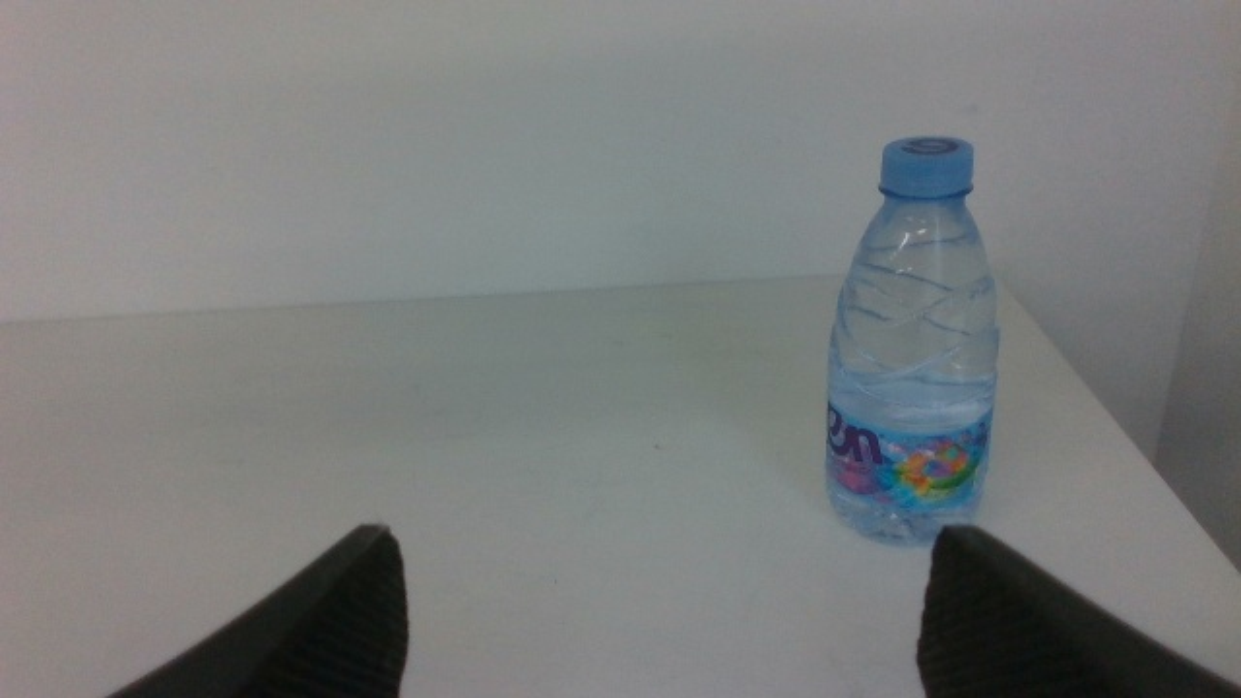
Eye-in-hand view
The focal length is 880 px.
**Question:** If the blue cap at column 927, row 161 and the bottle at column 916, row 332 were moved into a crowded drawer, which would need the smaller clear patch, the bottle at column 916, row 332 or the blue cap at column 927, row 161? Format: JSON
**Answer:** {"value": "the blue cap"}

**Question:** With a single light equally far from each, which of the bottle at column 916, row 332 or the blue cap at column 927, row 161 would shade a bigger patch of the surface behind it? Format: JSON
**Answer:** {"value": "the bottle"}

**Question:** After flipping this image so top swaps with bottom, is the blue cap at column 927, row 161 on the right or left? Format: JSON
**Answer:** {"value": "right"}

